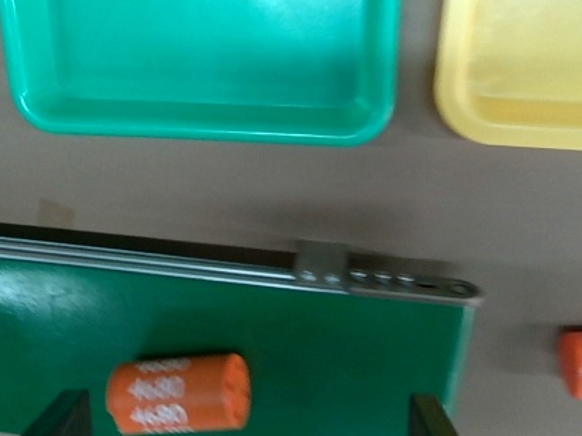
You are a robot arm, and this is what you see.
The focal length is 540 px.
<question>What's the z-distance of point (237, 162) from the camera?</question>
<answer>About 38.2 cm</answer>
<question>In three-dimensional space, how far apart are point (389, 182) and point (544, 257)?</question>
<answer>About 12.2 cm</answer>
<question>Between point (203, 116) and point (449, 34), what's closest to the camera?</question>
<answer>Point (449, 34)</answer>
<question>How much distance separates the camera from point (213, 20)?</question>
<answer>About 34.9 cm</answer>
<question>What depth would a depth sensor at the camera report for point (13, 278)?</question>
<answer>About 35.8 cm</answer>
